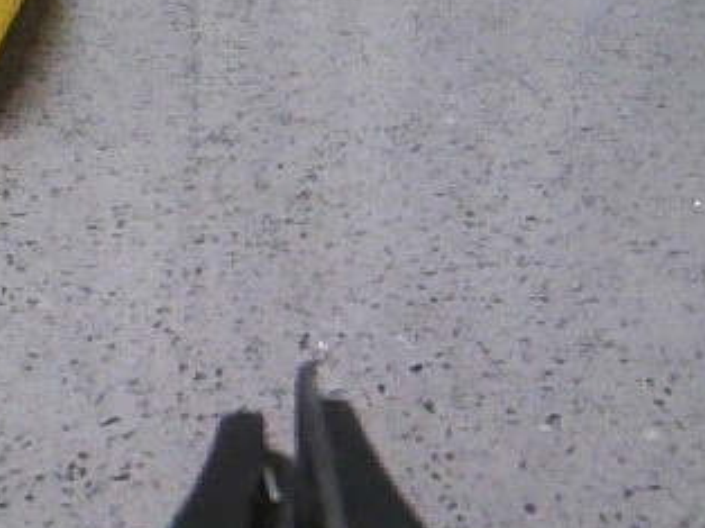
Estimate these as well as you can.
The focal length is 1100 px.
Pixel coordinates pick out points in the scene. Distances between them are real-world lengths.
What distance separates pixel <479, 439> from pixel <432, 194>? Tell me briefly.

3.4 inches or so.

So how far away from us is pixel <670, 194> in this picture? Tell me briefly.

Roughly 11.6 inches.

What distance is pixel <351, 392> from the camera at? Tell me briefly.

I'd say 8.8 inches.

